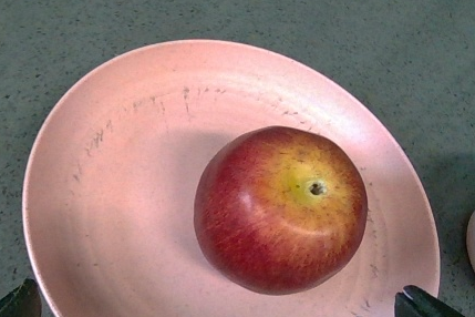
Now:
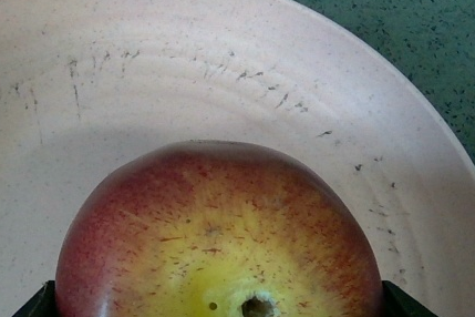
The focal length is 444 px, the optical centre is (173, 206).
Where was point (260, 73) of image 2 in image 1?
[296, 113]
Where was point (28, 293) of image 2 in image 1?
[161, 211]
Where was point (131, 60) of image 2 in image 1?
[220, 94]
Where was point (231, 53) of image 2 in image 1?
[280, 99]
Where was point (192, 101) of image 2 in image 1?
[254, 123]
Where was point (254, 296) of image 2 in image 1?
[316, 182]
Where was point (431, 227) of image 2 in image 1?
[391, 208]
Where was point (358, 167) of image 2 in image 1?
hidden
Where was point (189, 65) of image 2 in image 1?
[254, 102]
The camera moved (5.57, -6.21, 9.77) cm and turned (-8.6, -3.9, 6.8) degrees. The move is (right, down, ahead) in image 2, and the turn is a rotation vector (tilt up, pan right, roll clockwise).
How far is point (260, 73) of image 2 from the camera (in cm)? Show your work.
Match in image 1: (296, 113)
Lens distortion: small
Corrected for the turn = (296, 113) rotated by (8.6, 3.9, -6.8) degrees = (319, 21)
Shift in x = 319 - 260 = 59 px
Pixels from centre = 319 - 173 = 146 px
Depth = (focal length * move right - pixels from centre * move ahead) / shift = (444 * 5.57 - 146 * 9.77) / 59 = (2473.08 - 1426.42) / 59 = 1046.66 / 59 = 17.7 cm
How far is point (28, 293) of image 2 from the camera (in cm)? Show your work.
Match in image 1: (161, 211)
Lens distortion: small
Corrected for the turn = (161, 211) rotated by (8.6, 3.9, -6.8) degrees = (188, 144)
Shift in x = 188 - 28 = 160 px
Pixels from centre = 188 - 173 = 15 px
Depth = (focal length * move right - pixels from centre * move ahead) / shift = (444 * 5.57 - 15 * 9.77) / 160 = (2473.08 - 146.55) / 160 = 2326.53 / 160 = 14.5 cm
